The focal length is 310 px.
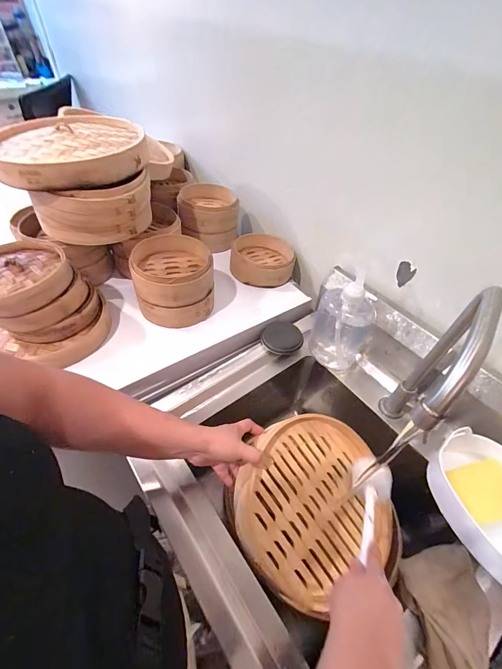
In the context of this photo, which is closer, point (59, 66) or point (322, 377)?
point (322, 377)

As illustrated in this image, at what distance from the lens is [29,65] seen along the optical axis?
1.728 metres

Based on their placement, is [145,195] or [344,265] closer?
[145,195]

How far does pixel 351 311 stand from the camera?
1.651 feet

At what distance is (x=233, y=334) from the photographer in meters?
0.594

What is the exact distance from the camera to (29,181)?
0.443 metres

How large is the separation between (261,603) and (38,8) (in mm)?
2301

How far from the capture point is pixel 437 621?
0.342m

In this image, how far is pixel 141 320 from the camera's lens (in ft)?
2.014

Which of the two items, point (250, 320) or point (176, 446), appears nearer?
point (176, 446)

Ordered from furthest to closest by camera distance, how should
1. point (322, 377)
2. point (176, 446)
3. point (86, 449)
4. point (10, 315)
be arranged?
point (322, 377) → point (10, 315) → point (176, 446) → point (86, 449)

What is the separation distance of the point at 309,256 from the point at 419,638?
24.09 inches

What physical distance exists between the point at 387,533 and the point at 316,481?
0.138 m

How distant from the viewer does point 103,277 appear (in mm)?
653

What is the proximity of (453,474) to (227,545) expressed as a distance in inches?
13.03

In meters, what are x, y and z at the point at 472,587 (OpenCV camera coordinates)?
(0.264, 0.302, 0.368)

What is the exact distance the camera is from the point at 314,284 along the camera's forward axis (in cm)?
70.4

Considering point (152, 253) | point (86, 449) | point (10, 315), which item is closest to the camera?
point (86, 449)

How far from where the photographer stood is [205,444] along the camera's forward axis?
0.396 metres

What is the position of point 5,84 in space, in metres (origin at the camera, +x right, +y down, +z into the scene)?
(-1.227, -1.250, 1.545)

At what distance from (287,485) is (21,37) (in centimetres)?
250.0

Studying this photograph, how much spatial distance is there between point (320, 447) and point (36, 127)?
723mm

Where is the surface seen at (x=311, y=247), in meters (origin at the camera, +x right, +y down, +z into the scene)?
(0.130, -0.188, 0.664)
